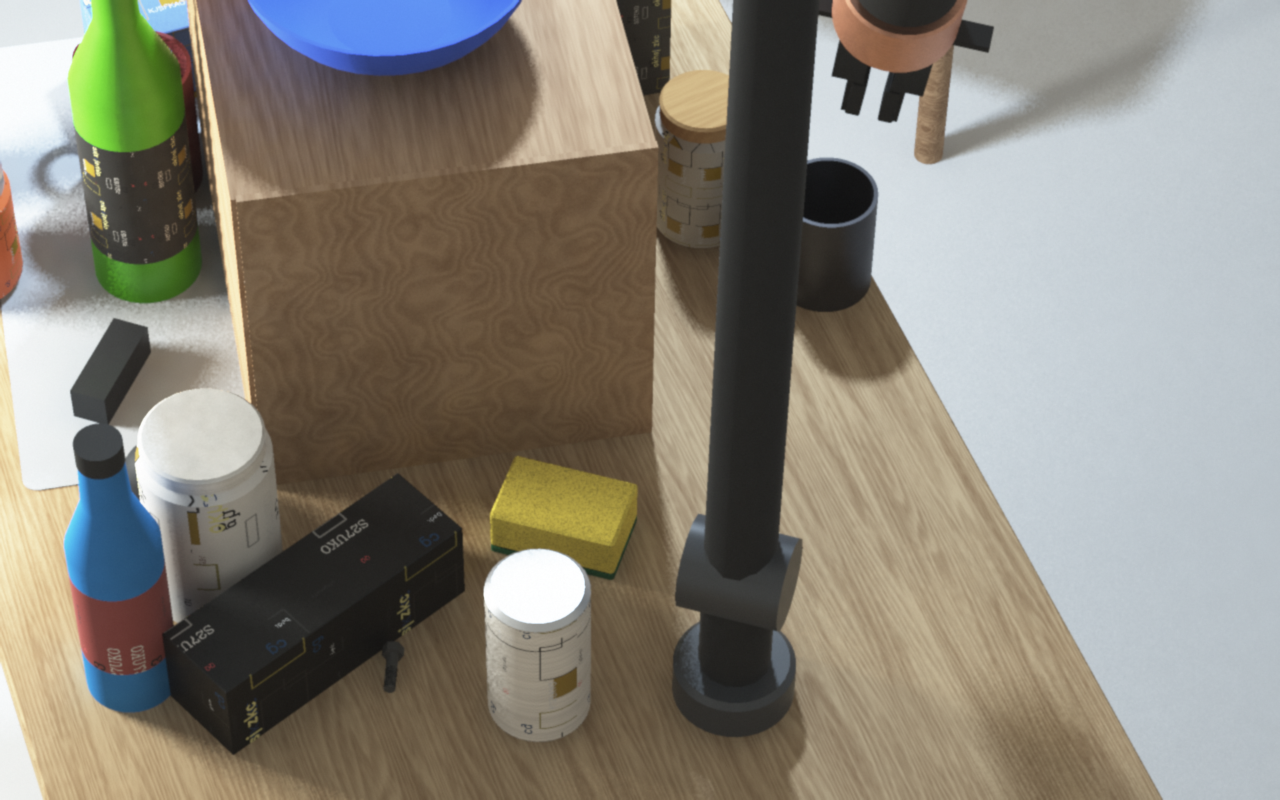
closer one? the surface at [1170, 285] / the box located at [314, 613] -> The box located at [314, 613].
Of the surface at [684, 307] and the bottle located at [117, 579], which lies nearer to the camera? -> The bottle located at [117, 579].
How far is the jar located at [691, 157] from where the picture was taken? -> ~8.3 feet.
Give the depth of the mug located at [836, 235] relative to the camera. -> ~8.3 feet.
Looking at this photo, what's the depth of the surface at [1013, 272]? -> ~11.3 feet.
